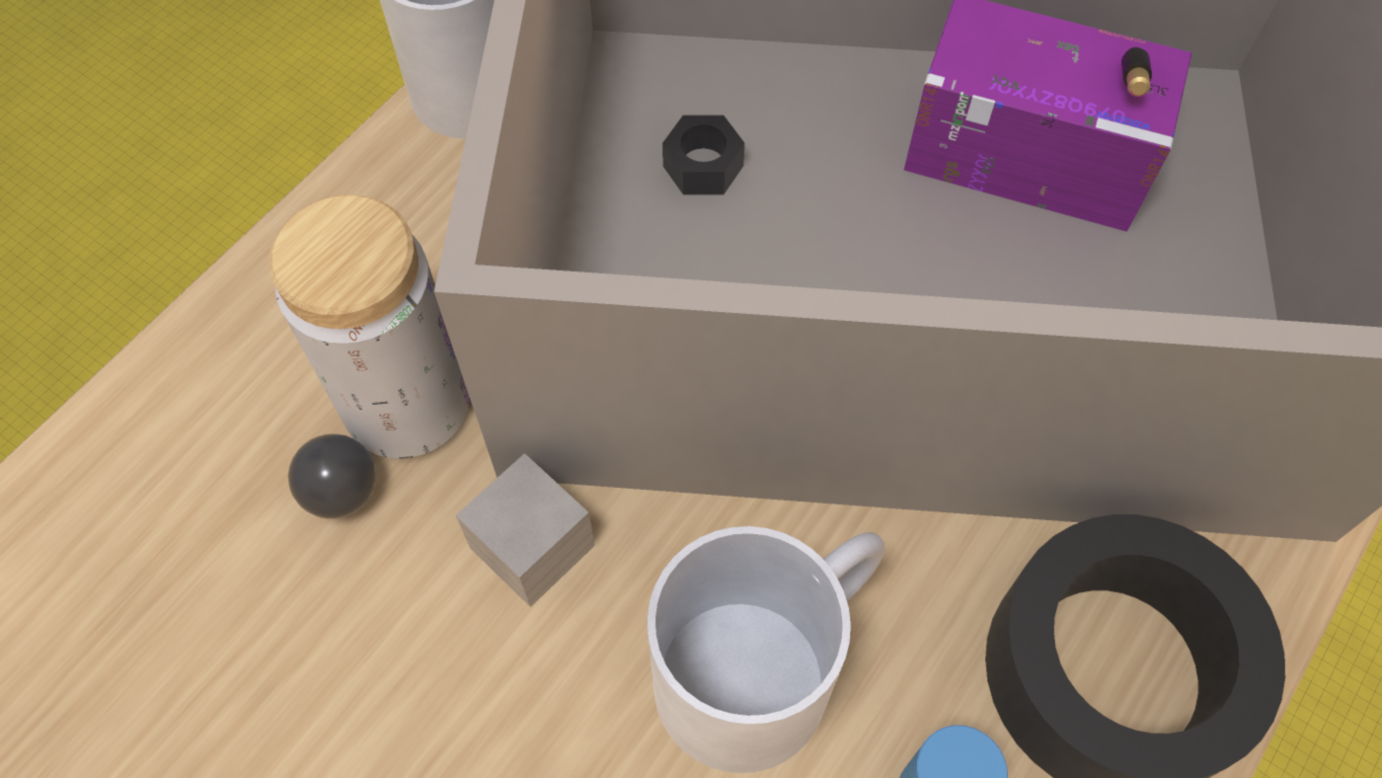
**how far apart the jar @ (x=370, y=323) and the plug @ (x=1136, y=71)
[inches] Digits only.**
14.9

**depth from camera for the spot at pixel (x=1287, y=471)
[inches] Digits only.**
21.0

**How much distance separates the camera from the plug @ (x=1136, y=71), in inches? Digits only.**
23.9

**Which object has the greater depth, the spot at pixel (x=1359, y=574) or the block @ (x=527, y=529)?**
spot at pixel (x=1359, y=574)

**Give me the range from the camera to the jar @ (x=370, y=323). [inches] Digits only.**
20.1

